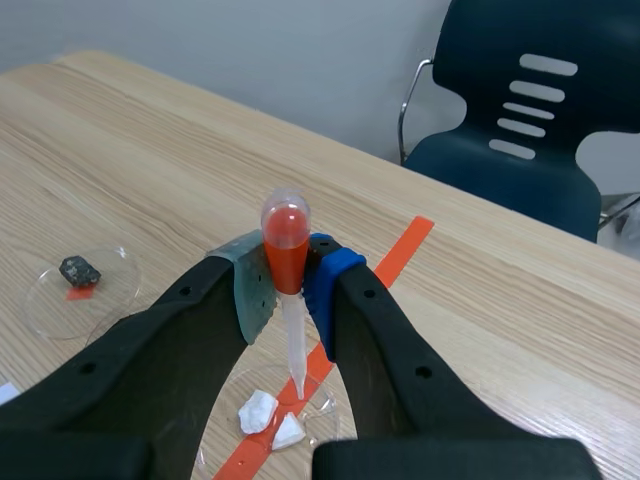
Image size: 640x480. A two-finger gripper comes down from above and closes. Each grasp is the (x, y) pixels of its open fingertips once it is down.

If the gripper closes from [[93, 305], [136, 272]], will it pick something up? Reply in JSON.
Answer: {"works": false, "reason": "misses"}

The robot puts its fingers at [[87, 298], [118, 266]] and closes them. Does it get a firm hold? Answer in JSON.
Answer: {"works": false, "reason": "slips"}

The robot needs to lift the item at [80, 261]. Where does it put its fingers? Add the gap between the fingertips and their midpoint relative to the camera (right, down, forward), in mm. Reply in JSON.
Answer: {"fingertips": [[61, 295], [103, 262]], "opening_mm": 42, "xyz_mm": [-208, 34, 331]}

